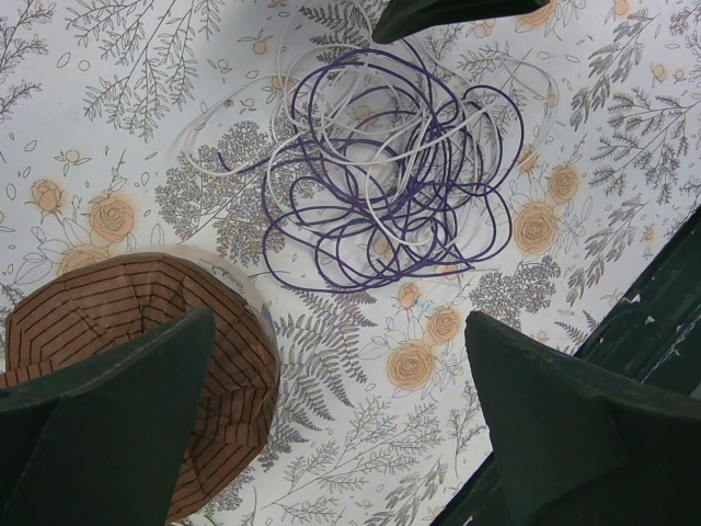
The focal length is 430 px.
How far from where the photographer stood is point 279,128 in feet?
0.950

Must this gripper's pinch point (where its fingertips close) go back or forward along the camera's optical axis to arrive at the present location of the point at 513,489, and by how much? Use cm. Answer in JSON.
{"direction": "back", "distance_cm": 4.1}

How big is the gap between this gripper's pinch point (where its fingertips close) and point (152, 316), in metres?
0.079

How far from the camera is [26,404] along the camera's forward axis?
0.219 ft

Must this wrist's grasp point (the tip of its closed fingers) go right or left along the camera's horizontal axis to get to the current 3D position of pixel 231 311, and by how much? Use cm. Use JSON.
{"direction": "left", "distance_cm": 4.6}

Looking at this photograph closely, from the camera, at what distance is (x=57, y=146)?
0.866 feet

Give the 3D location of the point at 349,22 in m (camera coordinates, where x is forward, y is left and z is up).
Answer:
(0.287, -0.005, 0.165)

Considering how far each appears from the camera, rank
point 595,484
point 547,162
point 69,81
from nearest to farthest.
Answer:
point 595,484 → point 69,81 → point 547,162

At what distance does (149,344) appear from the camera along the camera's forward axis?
0.346 ft

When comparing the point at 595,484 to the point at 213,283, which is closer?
the point at 595,484

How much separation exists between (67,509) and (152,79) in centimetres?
26.3

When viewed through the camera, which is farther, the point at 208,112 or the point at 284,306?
the point at 284,306

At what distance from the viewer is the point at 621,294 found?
36.8 cm

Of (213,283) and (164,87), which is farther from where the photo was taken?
(164,87)

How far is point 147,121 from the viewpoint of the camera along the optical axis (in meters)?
0.272

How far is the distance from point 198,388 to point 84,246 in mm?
192

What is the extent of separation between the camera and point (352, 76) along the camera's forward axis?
0.293 meters

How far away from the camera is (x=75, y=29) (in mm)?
256

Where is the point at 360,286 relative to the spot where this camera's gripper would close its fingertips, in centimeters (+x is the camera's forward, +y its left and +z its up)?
(17.0, -1.5, 0.4)

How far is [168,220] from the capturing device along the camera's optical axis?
0.933 ft

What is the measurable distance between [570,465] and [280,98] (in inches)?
10.55

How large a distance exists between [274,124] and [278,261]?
3.66 inches

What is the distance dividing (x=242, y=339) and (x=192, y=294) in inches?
1.11

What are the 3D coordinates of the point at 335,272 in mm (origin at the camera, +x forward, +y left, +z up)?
(313, 4, -4)

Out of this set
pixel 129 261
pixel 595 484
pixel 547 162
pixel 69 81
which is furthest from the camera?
pixel 547 162

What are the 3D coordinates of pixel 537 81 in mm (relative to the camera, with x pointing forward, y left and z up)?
(321, -148, 140)

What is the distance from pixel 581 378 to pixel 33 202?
1.011 ft
